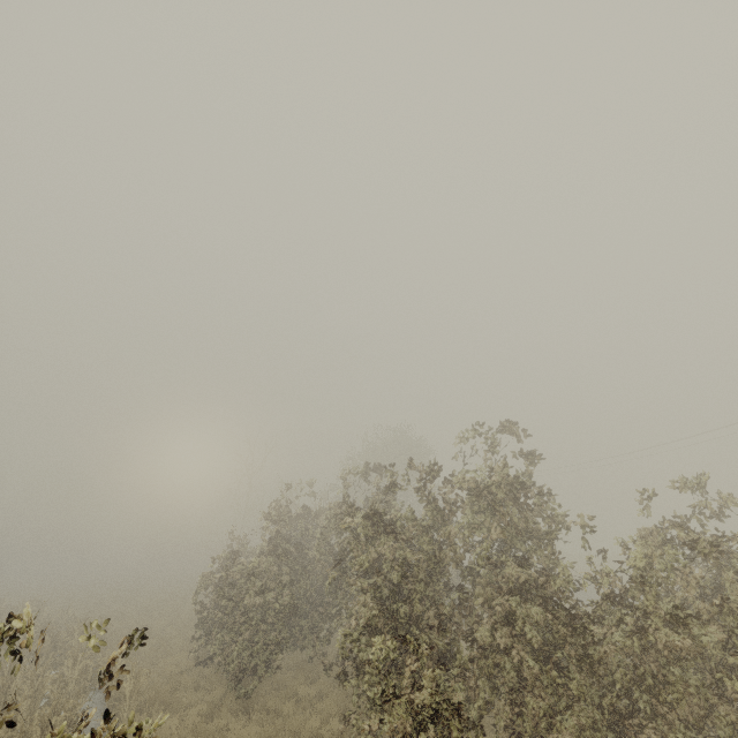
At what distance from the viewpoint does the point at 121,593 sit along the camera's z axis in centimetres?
3128

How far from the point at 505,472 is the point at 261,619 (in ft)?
35.1

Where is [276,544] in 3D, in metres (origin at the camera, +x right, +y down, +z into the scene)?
(-3.64, 6.90, 14.47)

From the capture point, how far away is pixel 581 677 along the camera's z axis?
639cm

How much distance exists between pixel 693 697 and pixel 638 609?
140cm

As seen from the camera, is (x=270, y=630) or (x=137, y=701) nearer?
(x=137, y=701)

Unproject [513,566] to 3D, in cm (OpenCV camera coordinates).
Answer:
(303, 415, 774)

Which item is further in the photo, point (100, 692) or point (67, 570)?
point (67, 570)

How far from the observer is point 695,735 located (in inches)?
236

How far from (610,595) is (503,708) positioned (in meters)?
3.07

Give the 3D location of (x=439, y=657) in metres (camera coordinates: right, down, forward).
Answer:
(1.51, 6.17, 7.88)

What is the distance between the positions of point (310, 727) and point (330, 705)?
32.7 inches

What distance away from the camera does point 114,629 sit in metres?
20.1

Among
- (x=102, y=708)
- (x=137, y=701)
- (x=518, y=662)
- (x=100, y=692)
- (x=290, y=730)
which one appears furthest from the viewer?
(x=100, y=692)

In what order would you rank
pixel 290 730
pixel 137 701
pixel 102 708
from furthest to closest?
pixel 102 708 → pixel 137 701 → pixel 290 730

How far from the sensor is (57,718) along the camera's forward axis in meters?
8.33

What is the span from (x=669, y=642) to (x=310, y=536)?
41.4ft

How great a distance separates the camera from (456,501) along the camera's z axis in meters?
10.5

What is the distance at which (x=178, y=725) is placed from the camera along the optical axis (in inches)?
407

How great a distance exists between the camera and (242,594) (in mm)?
13258

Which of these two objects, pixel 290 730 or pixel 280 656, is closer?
pixel 290 730
